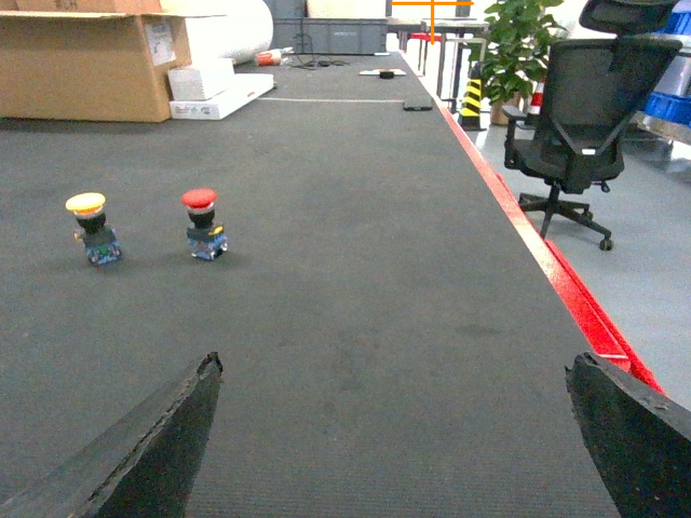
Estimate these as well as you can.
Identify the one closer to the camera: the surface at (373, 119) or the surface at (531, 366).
the surface at (531, 366)

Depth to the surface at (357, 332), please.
0.411 m

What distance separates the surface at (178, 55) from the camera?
1.190 m

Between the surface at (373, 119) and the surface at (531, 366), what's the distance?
0.958 m

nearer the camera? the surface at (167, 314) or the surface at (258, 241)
the surface at (167, 314)

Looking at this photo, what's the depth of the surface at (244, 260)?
0.526 m

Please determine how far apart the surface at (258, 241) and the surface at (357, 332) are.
0.229 m

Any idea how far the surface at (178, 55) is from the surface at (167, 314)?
1.031 m

